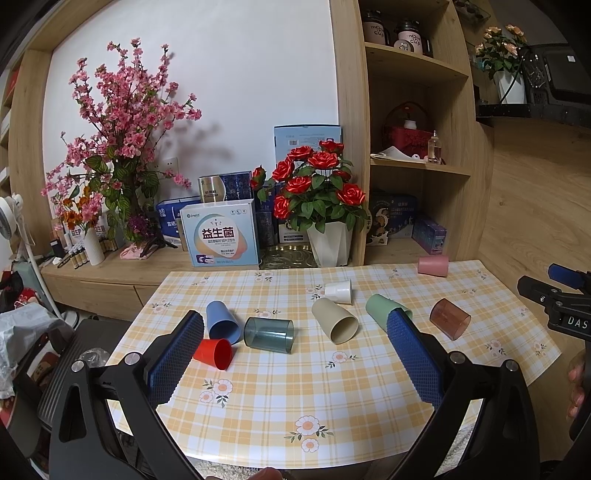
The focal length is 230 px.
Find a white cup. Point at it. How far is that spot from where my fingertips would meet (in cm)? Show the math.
Where the fingertips would meet: at (293, 304), depth ≈ 13.1 cm
White cup: at (337, 292), depth ≈ 55.2 cm
Ahead = object depth − fingertip depth = 55.2 − 13.1 = 42.1 cm
Right of the fingertips ≈ 10.9 cm
Down from the fingertips ≈ 8.3 cm
Total distance = √(ahead² + right² + down²) = √(42.1² + 10.9² + 8.3²) = 44.3 cm
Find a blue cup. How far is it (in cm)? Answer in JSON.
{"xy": [222, 329], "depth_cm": 47.3}
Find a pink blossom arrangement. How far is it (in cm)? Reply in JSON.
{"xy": [138, 110], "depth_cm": 67.6}
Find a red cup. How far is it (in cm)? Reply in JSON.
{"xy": [216, 352], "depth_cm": 38.7}
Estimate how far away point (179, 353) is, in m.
0.084
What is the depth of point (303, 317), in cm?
53.9
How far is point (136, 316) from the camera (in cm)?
82.3
